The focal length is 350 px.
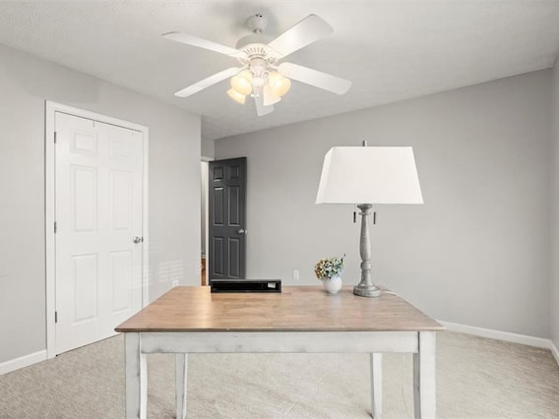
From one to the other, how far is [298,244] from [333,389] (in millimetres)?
2449

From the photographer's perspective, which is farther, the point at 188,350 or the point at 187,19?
the point at 187,19

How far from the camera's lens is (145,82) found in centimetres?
325

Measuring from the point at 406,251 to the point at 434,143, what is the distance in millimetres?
1157

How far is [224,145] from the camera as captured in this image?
5.41 meters

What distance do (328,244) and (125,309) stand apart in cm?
237

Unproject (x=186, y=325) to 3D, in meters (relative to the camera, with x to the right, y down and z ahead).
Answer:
(-0.33, 0.42, 1.26)

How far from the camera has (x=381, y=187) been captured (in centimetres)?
147

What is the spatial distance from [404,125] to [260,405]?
3.05m

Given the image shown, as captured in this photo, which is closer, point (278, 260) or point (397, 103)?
point (397, 103)

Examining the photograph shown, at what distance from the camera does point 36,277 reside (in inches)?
108

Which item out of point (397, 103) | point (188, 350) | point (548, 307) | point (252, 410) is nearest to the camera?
point (188, 350)

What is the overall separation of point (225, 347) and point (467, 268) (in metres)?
2.93

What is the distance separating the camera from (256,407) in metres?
2.05

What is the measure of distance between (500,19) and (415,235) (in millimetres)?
2082

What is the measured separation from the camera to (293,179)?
4670mm

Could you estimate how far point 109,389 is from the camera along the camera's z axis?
7.42 feet

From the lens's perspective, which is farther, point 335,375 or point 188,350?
point 335,375

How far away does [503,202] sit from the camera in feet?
10.5

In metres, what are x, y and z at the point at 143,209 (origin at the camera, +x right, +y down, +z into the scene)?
(-1.41, 0.00, 3.62)

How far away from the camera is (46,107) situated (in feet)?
9.23

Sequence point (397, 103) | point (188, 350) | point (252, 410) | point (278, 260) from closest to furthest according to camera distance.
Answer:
point (188, 350)
point (252, 410)
point (397, 103)
point (278, 260)

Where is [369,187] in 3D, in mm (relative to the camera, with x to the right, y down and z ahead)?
(375, -92, 1467)
